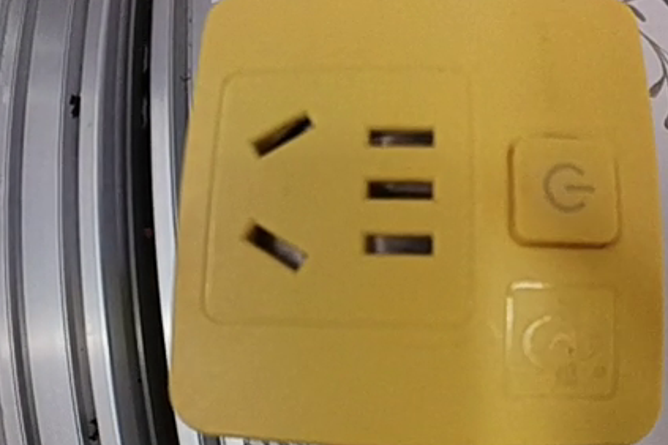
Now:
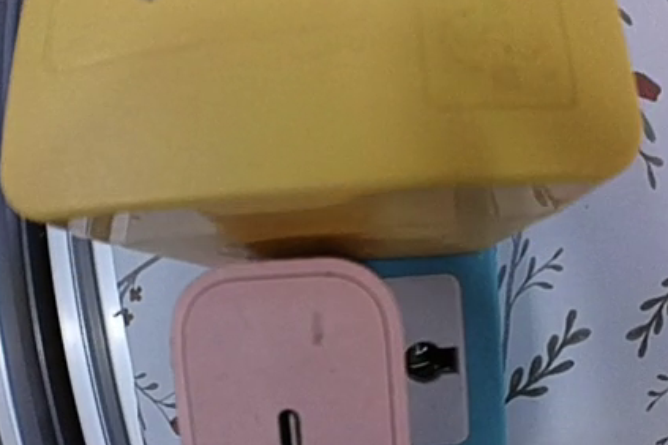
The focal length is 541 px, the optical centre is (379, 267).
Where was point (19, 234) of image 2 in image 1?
[128, 170]
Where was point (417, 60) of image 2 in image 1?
moved
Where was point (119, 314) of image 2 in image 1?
hidden
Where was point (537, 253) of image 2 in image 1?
hidden
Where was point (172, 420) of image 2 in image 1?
hidden
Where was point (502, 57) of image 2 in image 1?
moved
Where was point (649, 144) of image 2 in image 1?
out of view
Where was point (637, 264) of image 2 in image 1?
out of view
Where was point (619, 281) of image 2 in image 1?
out of view
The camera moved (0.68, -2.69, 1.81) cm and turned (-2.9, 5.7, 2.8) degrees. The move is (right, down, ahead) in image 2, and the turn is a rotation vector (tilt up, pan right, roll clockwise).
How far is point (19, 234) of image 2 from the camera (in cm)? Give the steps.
In image 1: (128, 170)
Lens distortion: too large to triangulate
Depth ~ 14.3 cm
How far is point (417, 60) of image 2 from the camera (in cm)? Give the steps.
In image 1: it moved, so can't triangulate
Depth ~ 4.1 cm
